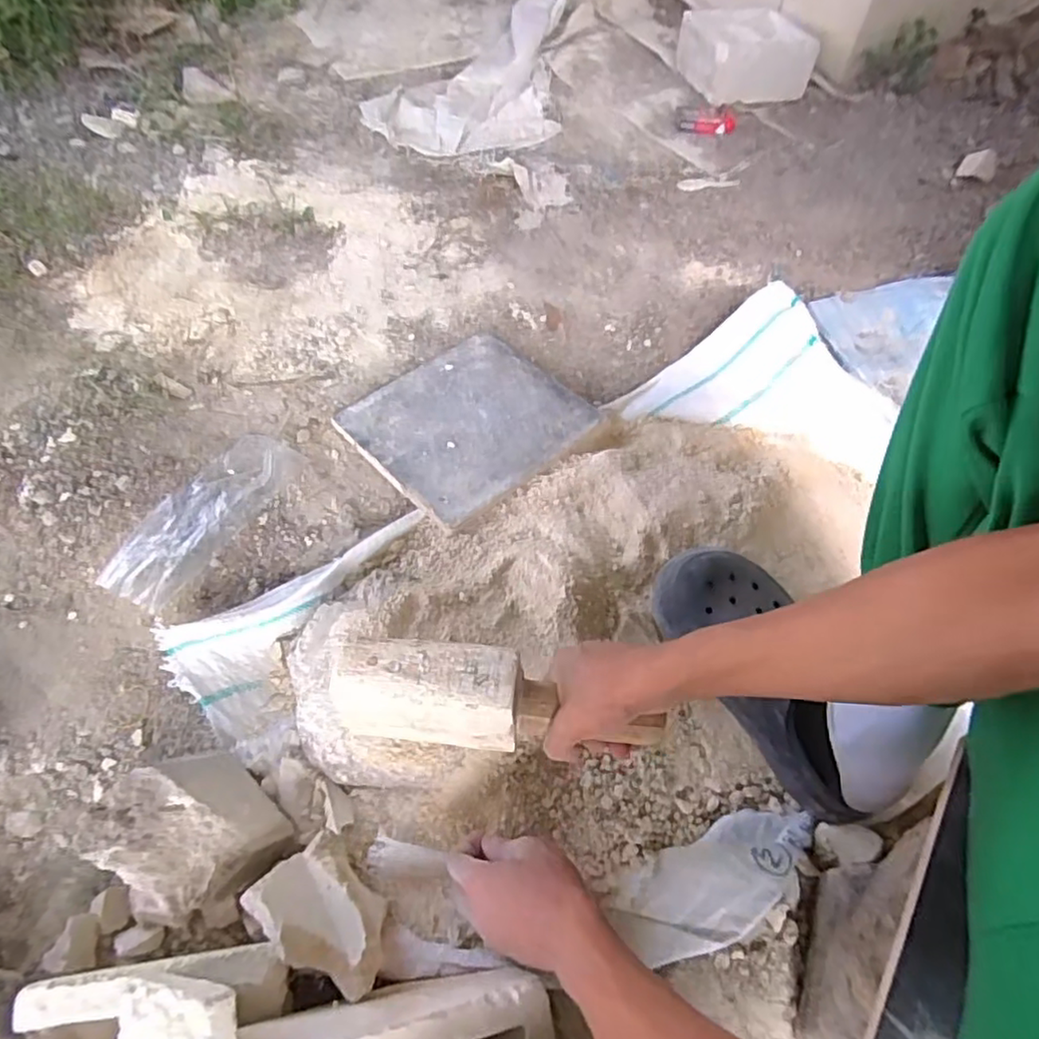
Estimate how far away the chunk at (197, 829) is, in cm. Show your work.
Endpoints: (134, 918), (273, 802)
Actual size ≈ 14.5 cm
Size in the image = √((273 − 134)² + (918 − 802)²) = 181 px
Focal length ≈ 640 px
Distance from the camera = focal length × actual size / size in the image = 640 × 14.5 / 181 = 51.3 cm
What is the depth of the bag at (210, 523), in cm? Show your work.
Endpoints: (276, 440), (121, 598)
Actual size ≈ 25.2 cm
Size in the image = √((276 − 121)² + (598 − 440)²) = 221 px
Distance from the camera = focal length × actual size / size in the image = 640 × 25.2 / 221 = 73.0 cm
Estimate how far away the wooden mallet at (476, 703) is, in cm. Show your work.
Endpoints: (330, 680), (667, 718)
Actual size ≈ 26.1 cm
Size in the image = √((667 − 330)² + (718 − 680)²) = 339 px
Distance from the camera = focal length × actual size / size in the image = 640 × 26.1 / 339 = 49.3 cm
